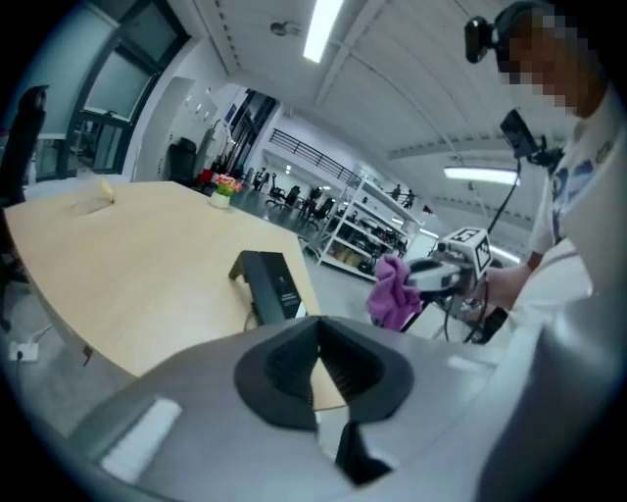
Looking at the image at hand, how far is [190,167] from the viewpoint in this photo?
5.039ft

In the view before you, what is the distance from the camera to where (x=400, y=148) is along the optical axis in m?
2.306

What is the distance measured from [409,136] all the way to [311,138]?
352.4cm

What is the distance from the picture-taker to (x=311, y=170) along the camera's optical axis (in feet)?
15.339

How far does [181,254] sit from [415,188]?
413.7 cm

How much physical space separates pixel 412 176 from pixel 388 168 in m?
0.652

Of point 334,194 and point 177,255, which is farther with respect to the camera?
point 334,194

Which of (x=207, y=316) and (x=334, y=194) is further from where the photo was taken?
(x=334, y=194)

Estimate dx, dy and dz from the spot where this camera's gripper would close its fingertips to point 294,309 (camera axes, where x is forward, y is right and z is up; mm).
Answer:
(186, -52, -79)

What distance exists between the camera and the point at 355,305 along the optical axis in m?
2.050

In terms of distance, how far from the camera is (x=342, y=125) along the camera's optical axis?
2.329 meters

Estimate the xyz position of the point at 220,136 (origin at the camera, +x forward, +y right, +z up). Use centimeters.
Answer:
(234.6, -195.6, 227.3)

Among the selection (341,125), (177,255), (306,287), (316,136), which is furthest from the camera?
(316,136)

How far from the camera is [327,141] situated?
441.4cm

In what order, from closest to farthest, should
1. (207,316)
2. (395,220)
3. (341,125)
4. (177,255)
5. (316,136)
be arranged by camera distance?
(207,316), (177,255), (341,125), (395,220), (316,136)

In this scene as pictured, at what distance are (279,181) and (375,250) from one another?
388.1cm

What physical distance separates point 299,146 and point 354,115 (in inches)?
113.06

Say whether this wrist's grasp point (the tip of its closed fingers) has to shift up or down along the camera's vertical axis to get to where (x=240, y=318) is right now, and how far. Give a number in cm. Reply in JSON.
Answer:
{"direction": "down", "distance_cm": 8.7}

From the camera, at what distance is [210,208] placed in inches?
26.98

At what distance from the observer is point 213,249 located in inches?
16.08

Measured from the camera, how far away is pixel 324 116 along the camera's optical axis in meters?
2.222

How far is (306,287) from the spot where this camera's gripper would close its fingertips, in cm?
38.4

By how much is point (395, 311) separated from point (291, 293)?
21.0 cm

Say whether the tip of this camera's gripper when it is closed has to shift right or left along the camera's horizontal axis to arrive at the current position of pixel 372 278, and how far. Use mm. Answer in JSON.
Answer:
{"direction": "right", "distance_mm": 1278}

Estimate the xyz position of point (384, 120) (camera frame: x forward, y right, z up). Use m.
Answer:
(1.823, 1.111, 2.031)

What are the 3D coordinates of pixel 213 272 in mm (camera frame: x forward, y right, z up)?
(327, -256, -65)

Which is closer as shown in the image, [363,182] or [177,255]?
[177,255]
